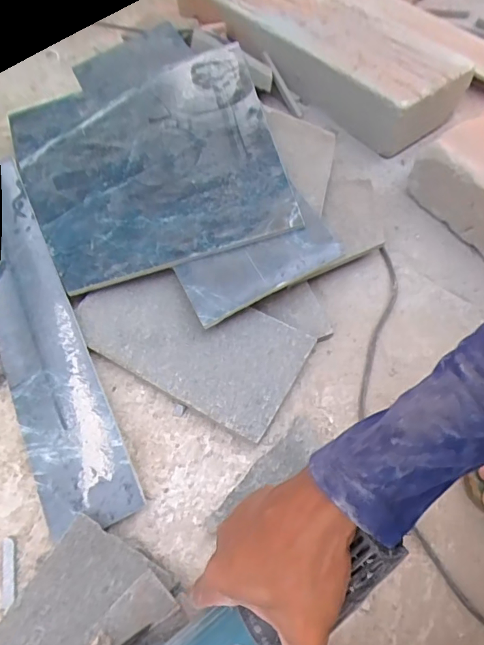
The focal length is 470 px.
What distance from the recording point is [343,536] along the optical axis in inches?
9.68

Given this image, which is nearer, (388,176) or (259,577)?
(259,577)

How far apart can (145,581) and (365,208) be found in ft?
1.79

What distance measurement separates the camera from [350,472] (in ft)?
0.81

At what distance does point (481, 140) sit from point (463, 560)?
0.55 m

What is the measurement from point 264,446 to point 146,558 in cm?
17.2

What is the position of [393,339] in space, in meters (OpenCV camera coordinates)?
(0.204, 0.023, 0.627)

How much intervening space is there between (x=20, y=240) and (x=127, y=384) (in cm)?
26.1

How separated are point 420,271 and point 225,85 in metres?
0.40

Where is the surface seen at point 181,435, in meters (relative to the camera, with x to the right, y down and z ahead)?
(-0.072, 0.134, 0.555)

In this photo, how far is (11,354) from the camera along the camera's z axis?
0.58 meters

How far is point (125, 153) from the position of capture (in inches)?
26.94

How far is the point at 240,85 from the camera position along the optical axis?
2.312 feet

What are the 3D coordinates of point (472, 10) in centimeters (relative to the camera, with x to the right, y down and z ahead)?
(49.6, -67.0, 100.5)

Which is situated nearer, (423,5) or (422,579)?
(422,579)

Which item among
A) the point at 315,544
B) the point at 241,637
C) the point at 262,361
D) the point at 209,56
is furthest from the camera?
the point at 209,56

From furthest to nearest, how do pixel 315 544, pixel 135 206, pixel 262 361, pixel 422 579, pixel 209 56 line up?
pixel 209 56 → pixel 135 206 → pixel 262 361 → pixel 422 579 → pixel 315 544

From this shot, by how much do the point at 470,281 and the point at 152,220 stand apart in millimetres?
449

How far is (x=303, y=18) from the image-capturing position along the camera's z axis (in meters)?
0.79

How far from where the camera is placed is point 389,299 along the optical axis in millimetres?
657

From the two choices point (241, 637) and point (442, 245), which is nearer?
point (241, 637)

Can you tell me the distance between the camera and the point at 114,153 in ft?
2.26

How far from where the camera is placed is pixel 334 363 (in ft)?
1.98
